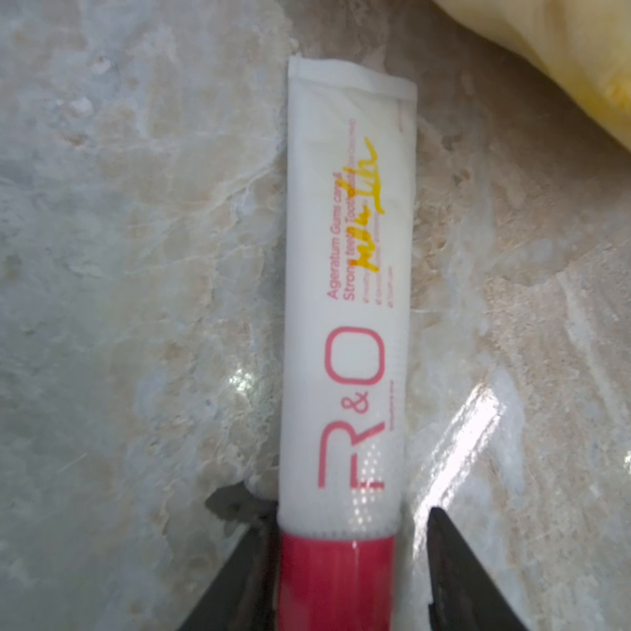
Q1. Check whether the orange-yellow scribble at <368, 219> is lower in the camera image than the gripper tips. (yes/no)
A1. no

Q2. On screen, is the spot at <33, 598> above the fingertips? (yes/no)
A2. no

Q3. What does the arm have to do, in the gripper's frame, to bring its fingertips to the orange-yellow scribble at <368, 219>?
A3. right 0.3cm, then up 6.5cm, then forward 4.1cm

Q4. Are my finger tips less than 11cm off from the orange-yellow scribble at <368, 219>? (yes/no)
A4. yes

